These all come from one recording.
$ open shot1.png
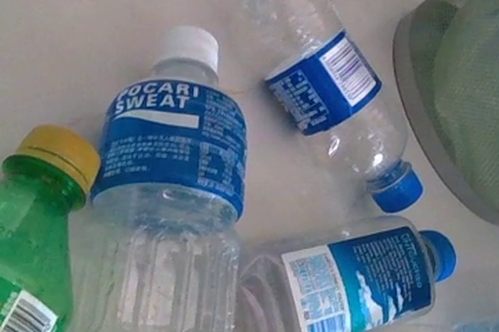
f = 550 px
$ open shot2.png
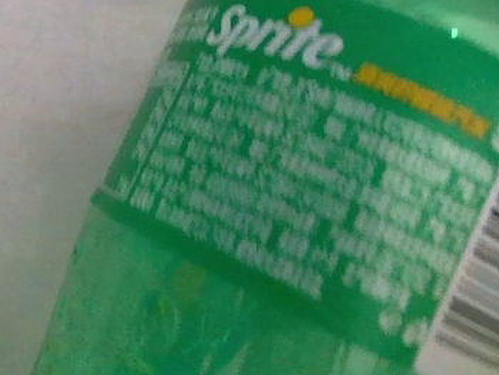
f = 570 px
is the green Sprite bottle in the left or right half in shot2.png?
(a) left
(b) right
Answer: b
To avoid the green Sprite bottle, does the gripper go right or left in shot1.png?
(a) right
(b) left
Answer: a
